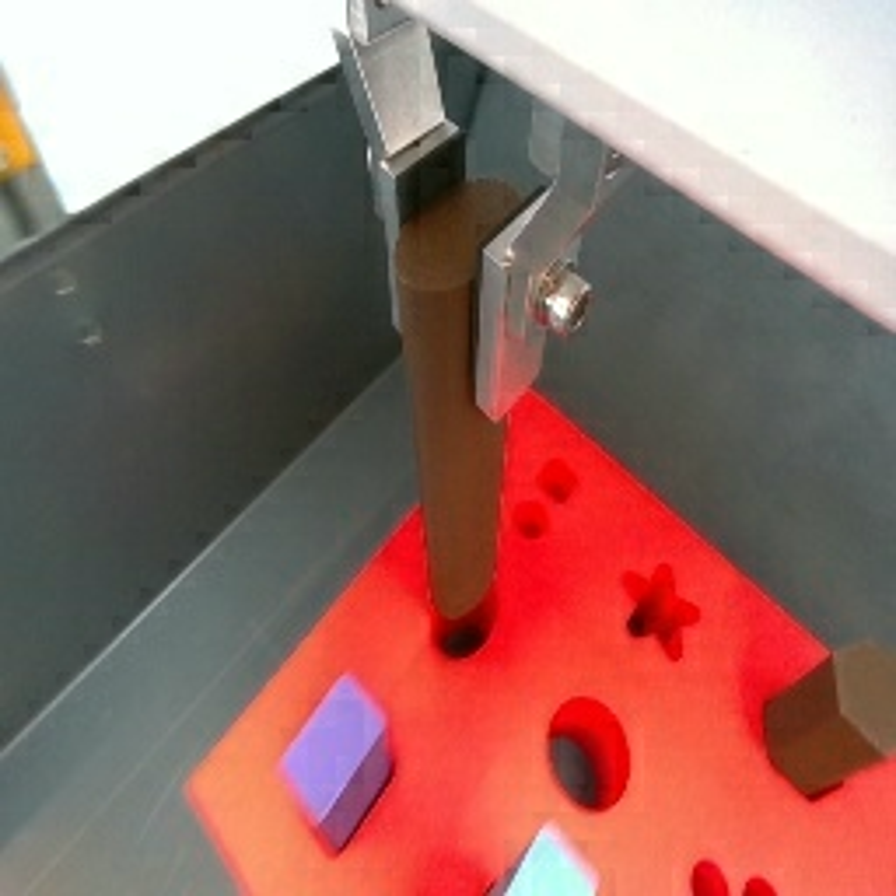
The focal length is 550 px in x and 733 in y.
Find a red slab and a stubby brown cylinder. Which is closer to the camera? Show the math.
Red slab: pixel (474, 782), depth ≈ 22.5 cm
Stubby brown cylinder: pixel (435, 257), depth ≈ 12.0 cm
Depths: 12.0 < 22.5
Closer to the camera: stubby brown cylinder
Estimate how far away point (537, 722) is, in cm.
23.7
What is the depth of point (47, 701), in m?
0.278
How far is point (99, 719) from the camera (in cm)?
27.6
